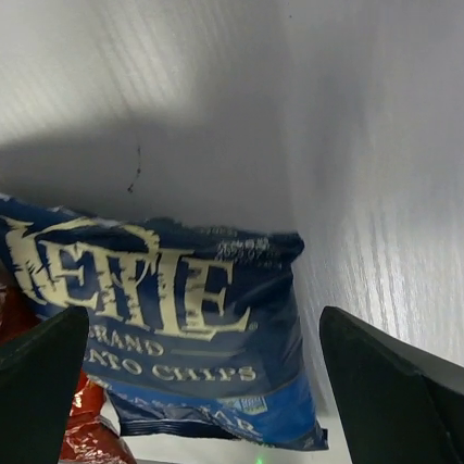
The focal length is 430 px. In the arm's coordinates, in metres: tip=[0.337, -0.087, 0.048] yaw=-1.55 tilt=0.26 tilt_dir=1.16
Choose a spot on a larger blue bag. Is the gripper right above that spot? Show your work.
Larger blue bag: at (193, 349)
Where the gripper would land: (201, 310)
Offset right in the picture ≈ -0.001 m
Offset up in the picture ≈ -0.015 m
Picture right, in the arm's axes = (cos(yaw), sin(yaw)) = (cos(-1.55), sin(-1.55)) = (0.021, -1.000)
Picture up, in the arm's axes = (-sin(yaw), cos(yaw)) = (1.000, 0.021)
Move = offset right · picture right + offset up · picture up = -0.001 · (0.021, -1.000) + (-0.015) · (1.000, 0.021) = (-0.015, 0.001) m
Target = tip + move = (0.337, -0.087) + (-0.015, 0.001) = (0.322, -0.086) m
Distance to move = √((-0.015)² + 0.001²) = 0.015 m
Lined up (within 0.02 m)? 0.015 < 0.02, so yes
